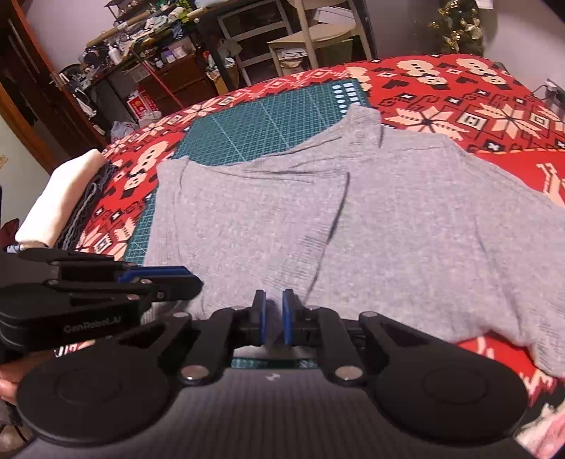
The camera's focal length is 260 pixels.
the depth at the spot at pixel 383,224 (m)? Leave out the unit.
0.177

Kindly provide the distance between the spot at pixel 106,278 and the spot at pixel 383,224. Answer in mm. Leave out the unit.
209

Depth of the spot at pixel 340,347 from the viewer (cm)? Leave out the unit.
6.6

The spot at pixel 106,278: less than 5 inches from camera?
Nope.

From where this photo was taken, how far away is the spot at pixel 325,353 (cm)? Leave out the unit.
6.4

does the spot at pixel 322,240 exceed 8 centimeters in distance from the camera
Yep.

